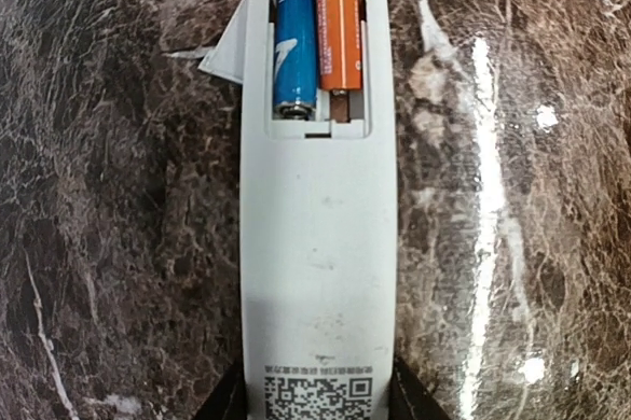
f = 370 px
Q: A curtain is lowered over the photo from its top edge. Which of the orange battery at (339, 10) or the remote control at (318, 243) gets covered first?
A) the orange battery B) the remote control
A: A
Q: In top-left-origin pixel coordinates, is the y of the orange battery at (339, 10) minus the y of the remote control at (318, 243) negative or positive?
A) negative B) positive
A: A
